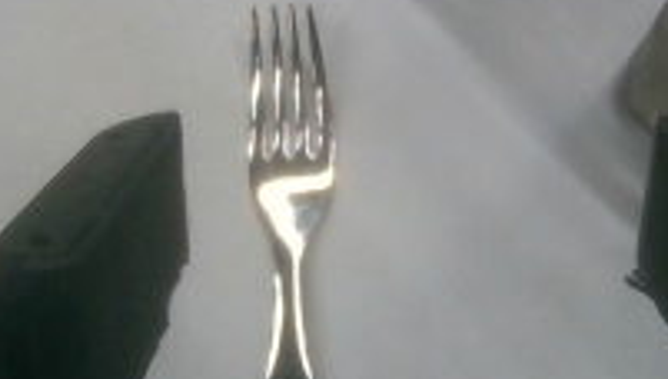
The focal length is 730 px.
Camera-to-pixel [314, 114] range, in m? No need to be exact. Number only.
0.21

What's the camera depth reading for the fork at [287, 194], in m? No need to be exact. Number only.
0.21

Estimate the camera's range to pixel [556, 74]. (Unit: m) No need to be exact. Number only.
0.21

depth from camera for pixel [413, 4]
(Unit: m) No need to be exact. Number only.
0.22

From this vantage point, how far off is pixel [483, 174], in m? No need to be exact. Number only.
0.20

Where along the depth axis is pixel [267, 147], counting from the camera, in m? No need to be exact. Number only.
0.21

